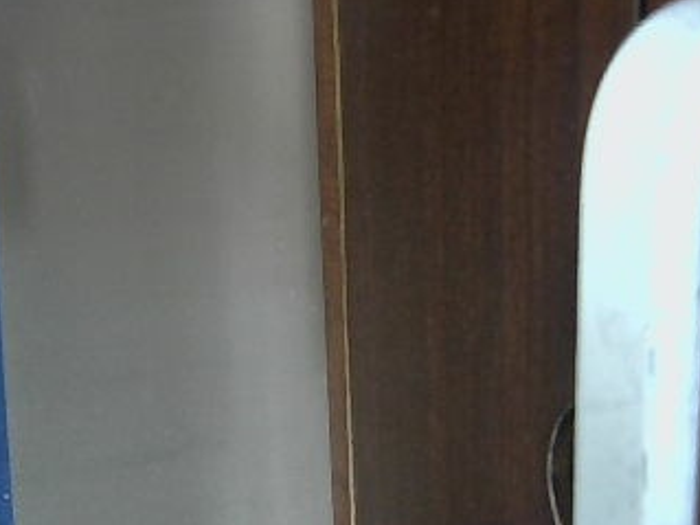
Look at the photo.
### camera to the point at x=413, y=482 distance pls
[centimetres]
That's 24.1 cm.

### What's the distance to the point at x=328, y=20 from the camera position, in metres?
Roughly 0.246 m.

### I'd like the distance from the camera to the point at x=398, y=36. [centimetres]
21.7 cm from the camera.

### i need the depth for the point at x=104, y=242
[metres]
About 0.243 m from the camera.

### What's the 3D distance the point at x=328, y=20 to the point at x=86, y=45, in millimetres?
That's roughly 58 mm.

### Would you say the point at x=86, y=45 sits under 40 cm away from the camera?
Yes.

